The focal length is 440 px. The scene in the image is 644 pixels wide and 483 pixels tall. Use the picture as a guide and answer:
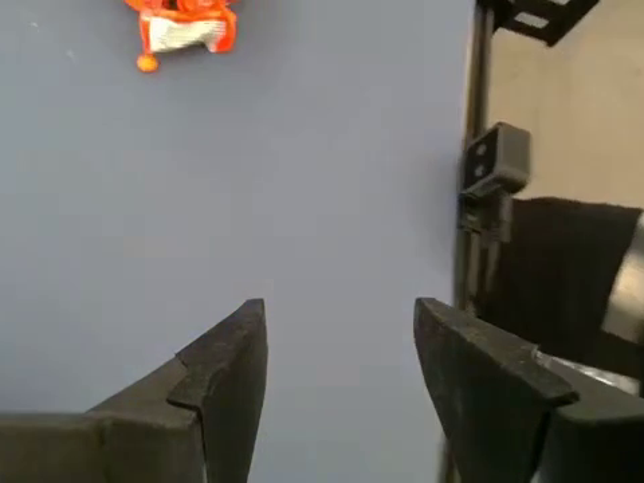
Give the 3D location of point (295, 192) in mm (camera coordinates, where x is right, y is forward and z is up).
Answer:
(-19, 314, 35)

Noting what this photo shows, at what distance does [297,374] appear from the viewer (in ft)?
0.892

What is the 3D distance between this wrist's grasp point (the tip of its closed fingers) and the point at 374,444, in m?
0.193

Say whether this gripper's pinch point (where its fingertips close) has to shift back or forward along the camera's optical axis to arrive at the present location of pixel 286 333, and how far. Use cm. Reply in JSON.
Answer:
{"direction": "forward", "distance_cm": 16.9}

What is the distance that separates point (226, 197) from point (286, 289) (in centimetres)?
7.6

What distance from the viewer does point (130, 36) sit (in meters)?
0.324

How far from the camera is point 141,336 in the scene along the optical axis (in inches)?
10.13

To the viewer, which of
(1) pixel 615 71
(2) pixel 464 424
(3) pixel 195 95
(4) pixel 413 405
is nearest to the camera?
(2) pixel 464 424

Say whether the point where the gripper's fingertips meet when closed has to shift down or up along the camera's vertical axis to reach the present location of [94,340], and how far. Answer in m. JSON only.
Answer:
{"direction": "down", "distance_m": 0.039}

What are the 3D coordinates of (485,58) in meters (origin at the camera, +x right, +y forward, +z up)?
(0.147, 0.402, 0.166)

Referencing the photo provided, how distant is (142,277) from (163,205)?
5.0 centimetres

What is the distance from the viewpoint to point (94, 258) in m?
0.265

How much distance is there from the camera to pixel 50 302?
251 millimetres

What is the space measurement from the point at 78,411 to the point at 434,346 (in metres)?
0.229

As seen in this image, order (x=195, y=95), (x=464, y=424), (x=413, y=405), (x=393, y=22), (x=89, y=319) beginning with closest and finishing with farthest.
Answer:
(x=464, y=424) < (x=89, y=319) < (x=413, y=405) < (x=195, y=95) < (x=393, y=22)

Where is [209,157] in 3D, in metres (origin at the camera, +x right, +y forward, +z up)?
(-0.080, 0.307, 0.060)

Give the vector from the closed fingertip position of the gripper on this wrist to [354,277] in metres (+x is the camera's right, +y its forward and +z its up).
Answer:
(0.018, 0.192, -0.004)

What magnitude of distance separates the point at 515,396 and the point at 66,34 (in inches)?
14.76

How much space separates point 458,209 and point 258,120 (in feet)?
0.549

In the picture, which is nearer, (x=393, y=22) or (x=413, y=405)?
(x=413, y=405)

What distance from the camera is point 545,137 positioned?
155.7 centimetres

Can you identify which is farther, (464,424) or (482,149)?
(482,149)

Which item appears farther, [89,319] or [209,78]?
[209,78]

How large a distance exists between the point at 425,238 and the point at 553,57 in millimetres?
1733

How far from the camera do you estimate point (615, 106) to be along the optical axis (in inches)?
66.14

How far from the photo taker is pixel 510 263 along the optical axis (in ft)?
2.084

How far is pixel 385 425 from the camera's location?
27.4 centimetres
